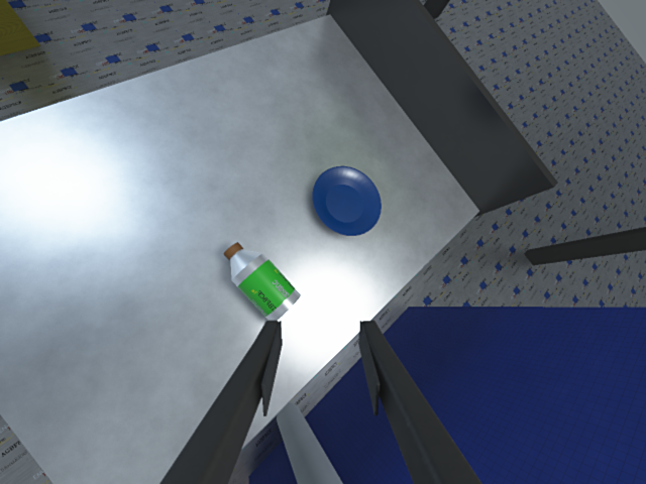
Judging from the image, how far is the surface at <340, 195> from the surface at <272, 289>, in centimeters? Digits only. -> 25.1
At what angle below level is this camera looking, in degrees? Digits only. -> 68
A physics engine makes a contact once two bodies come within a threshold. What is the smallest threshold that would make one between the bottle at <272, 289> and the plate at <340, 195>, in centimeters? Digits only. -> 12.6
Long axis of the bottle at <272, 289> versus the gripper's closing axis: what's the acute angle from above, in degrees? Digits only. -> 46
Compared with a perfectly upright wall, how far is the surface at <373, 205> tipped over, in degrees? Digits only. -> 60
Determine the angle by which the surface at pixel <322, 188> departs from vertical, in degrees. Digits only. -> 60
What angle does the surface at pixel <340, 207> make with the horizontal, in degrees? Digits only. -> 0
